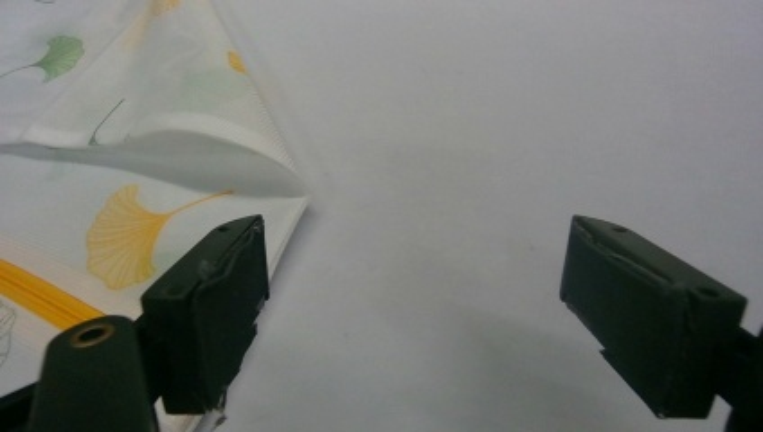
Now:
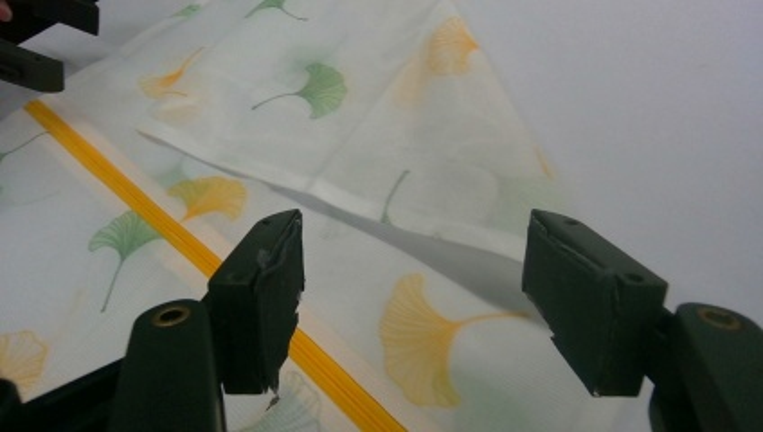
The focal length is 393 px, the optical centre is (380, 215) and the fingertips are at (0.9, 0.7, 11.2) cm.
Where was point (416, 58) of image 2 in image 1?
[144, 9]
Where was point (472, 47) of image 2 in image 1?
out of view
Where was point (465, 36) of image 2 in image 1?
out of view
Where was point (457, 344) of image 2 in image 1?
[165, 231]
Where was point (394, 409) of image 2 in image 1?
[94, 298]
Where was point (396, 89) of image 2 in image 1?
[127, 39]
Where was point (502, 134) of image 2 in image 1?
[203, 45]
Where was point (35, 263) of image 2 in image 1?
out of view
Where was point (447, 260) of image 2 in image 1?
[162, 166]
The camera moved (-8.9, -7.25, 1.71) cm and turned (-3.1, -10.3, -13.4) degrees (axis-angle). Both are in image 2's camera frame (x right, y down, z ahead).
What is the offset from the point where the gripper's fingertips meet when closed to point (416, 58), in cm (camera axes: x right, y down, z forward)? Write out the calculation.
Same point in image 1: (144, 9)
Lens distortion: small
Corrected for the turn = (144, 9) rotated by (3.1, 10.3, 13.4) degrees = (277, -42)
Shift in x = 277 − 416 = -139 px
Pixels from centre = 277 − 380 = -103 px
Depth = (focal length × move right − pixels from centre × move ahead) / shift = (393 × (-8.9) − (-103) × 1.71) / (-139) = (-3497.7 − (-176.13)) / (-139) = -3321.57 / (-139) = 23.9 cm
Right of the camera = (x − centre x) × depth / focal length = (416 − 380) × 23.9 / 393 = 2.2 cm
Down from the camera = (y − centre y) × depth / focal length = (58 − 215) × 23.9 / 393 = -9.5 cm
Offset = (right, down, depth) − fingertips = (2.2, -9.5, 23.9) − (0.9, 0.7, 11.2) = (1.3, -10.2, 12.7) cm
Between the fingers? no
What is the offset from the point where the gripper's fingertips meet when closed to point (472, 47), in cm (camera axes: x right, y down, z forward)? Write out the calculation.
Same point in image 1: out of view, so can't triangulate
Estimated depth ≈ 22.0 cm
Right of the camera = (x − centre x) × depth / focal length = (472 − 380) × 22.0 / 393 = 5.2 cm
Down from the camera = (y − centre y) × depth / focal length = (47 − 215) × 22.0 / 393 = -9.4 cm
Offset = (right, down, depth) − fingertips = (5.2, -9.4, 22.0) − (0.9, 0.7, 11.2) = (4.3, -10.1, 10.8) cm
Between the fingers? no
